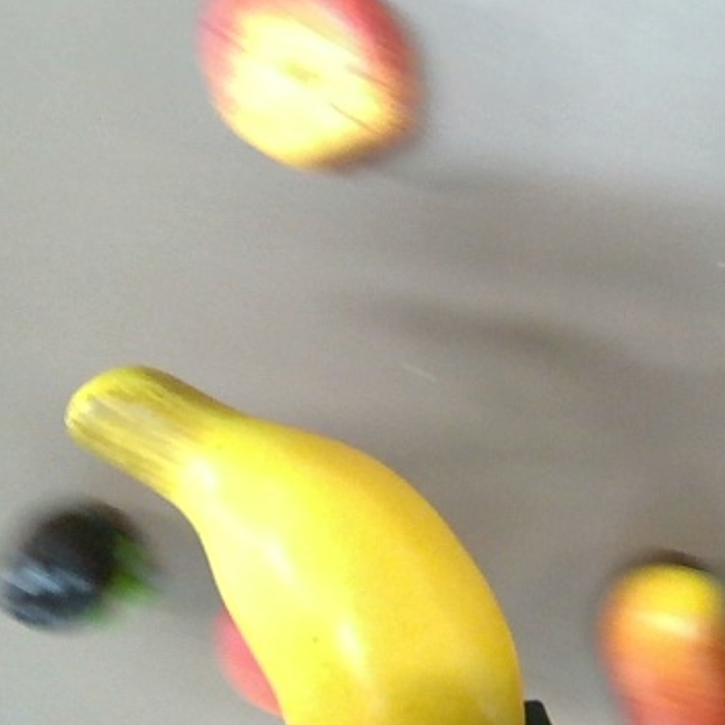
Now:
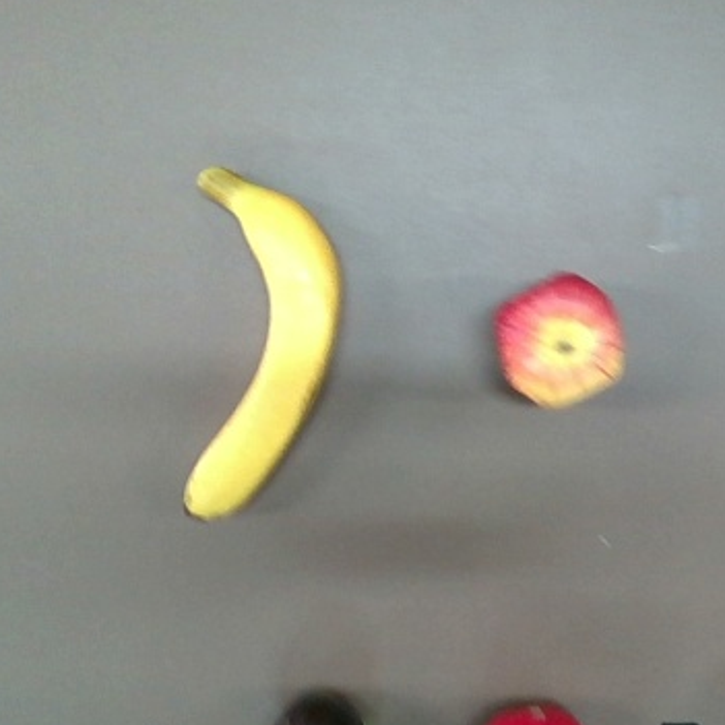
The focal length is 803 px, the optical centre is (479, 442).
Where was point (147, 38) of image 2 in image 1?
out of view
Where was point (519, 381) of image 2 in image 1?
[229, 116]
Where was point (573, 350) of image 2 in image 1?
[311, 77]
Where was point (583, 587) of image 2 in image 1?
[392, 428]
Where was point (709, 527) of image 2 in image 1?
[561, 373]
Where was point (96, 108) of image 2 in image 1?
out of view
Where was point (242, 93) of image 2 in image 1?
out of view
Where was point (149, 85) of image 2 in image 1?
out of view
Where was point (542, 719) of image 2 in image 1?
hidden
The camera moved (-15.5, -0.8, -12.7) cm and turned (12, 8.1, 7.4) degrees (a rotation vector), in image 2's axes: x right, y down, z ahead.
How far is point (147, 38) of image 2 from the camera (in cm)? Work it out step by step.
In image 1: out of view, so can't triangulate
Estimated depth ≈ 41.1 cm
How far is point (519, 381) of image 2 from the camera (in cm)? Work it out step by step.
In image 1: (229, 116)
Lens distortion: small
Without the rotation = (229, 116) rotated by (-12, -8.1, -7.4) degrees = (86, 327)
Disparity in x = 86 − 519 = -433 px
Pixels from centre = 86 − 479 = -393 px
Depth = (focal length × move right − pixels from centre × move ahead) ÷ disparity = (803 × (-15.5) − (-393) × (-12.7)) ÷ (-433) = (-12446.5 − 4991.1) ÷ (-433) = -17437.6 ÷ (-433) = 40.3 cm
